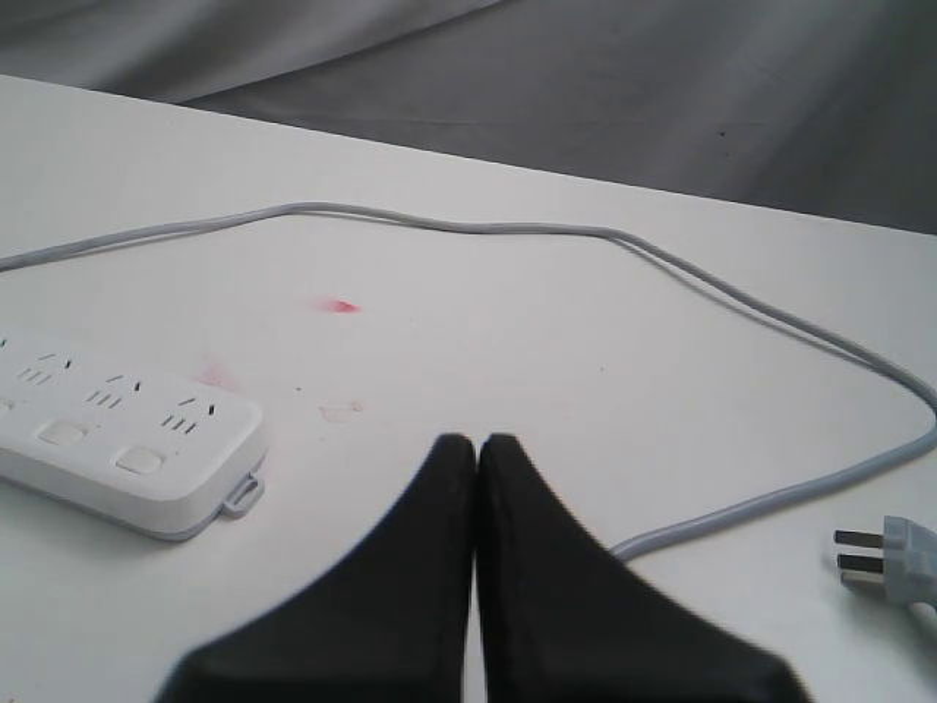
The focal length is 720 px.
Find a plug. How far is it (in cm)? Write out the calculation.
Location: (889, 557)
Endpoints: (885, 517), (885, 595)
Size in pixels = 595 - 517 = 78 px
Physical size: about 3.1 cm
Distance from the camera = focal length * physical size / size in pixels = 720 * 3.1 / 78 = 28.6 cm
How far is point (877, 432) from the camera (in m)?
0.408
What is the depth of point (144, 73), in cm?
121.3
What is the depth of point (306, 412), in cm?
39.1
